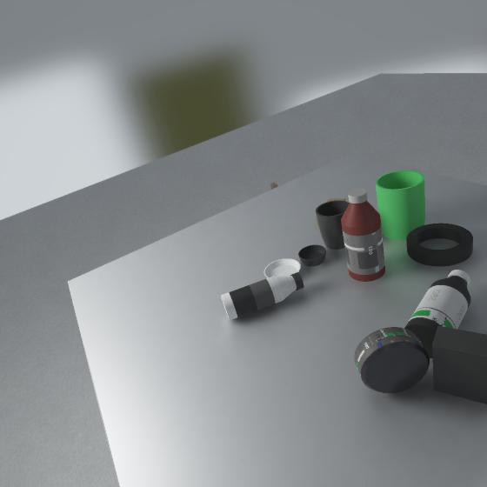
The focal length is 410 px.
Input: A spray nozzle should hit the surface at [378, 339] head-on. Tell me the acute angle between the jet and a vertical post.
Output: 17 deg
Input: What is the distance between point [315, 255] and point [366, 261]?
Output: 14.2 cm
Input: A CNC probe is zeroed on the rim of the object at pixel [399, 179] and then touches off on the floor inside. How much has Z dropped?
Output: 10.6 cm
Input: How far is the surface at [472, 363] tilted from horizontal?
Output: 90 deg
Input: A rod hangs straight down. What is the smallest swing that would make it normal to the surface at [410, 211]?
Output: 89 deg
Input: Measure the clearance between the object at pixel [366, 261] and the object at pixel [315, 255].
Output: 5.3 cm
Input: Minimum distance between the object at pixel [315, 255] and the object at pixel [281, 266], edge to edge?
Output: 0.7 cm
